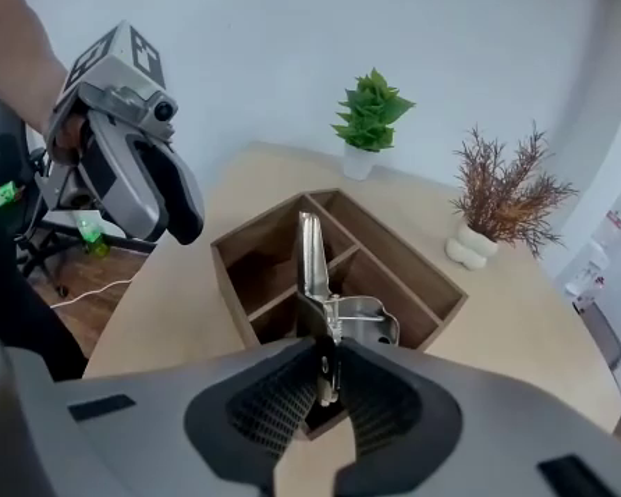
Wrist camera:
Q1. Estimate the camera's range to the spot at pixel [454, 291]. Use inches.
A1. 6.3 inches

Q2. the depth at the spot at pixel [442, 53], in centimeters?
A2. 48.0 centimeters

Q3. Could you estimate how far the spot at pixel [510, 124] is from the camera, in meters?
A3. 0.600 meters

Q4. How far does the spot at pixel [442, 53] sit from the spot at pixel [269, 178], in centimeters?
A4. 75.6 centimeters

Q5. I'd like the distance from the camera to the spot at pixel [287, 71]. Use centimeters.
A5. 57.3 centimeters

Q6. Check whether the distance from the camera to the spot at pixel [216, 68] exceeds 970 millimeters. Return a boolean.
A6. false

